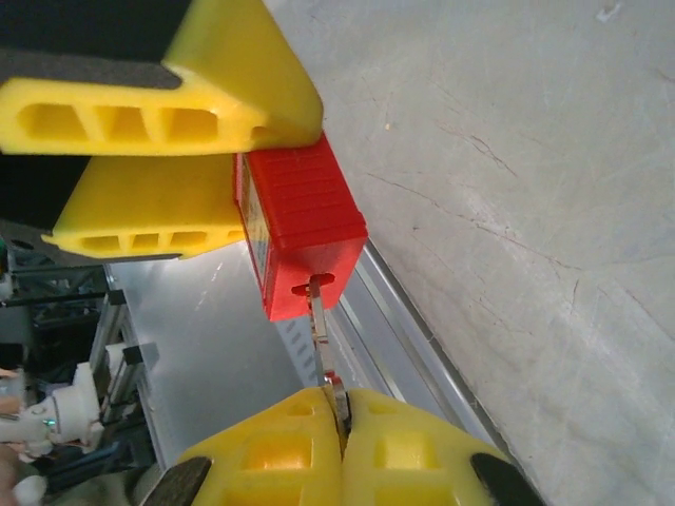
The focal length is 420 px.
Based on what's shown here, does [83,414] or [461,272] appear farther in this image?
[83,414]

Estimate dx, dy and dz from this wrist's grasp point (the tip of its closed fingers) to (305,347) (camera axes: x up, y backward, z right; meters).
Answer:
(-0.040, -0.243, -0.024)

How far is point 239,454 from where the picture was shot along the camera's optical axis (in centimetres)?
6.5

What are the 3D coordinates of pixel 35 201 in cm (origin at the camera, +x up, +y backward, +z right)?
(1.4, -10.9, -7.9)

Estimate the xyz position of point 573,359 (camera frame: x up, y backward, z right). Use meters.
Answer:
(-0.047, -0.183, 0.107)

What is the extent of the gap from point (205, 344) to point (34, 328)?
242.5cm

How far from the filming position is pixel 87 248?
119 mm

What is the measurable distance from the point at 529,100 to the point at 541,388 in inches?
5.30

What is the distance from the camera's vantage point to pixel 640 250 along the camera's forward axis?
162 mm

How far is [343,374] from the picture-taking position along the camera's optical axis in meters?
0.30

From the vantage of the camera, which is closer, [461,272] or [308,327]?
[461,272]

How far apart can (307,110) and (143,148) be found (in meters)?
0.04

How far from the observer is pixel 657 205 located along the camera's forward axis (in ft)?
0.51

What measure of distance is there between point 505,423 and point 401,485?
0.18 metres

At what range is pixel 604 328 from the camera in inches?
6.82

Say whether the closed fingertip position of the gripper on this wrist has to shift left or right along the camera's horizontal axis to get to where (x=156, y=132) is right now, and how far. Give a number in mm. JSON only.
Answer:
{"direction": "left", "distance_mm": 36}

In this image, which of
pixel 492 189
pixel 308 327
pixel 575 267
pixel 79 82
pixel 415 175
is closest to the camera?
pixel 79 82

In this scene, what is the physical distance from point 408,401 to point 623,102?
0.627 feet

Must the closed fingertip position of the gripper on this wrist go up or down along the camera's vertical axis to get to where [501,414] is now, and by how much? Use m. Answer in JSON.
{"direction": "down", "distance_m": 0.047}

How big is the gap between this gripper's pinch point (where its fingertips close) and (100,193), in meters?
0.09

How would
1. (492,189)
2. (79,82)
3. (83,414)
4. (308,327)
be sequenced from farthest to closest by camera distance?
1. (83,414)
2. (308,327)
3. (492,189)
4. (79,82)

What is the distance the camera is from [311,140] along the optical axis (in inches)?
3.69

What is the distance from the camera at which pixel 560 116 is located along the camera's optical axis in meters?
0.18

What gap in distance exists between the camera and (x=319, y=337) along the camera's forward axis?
0.09m

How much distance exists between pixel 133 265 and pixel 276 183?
0.67 meters

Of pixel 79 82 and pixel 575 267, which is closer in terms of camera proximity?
pixel 79 82

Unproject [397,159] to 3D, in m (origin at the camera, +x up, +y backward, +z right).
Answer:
(0.057, -0.251, 0.039)
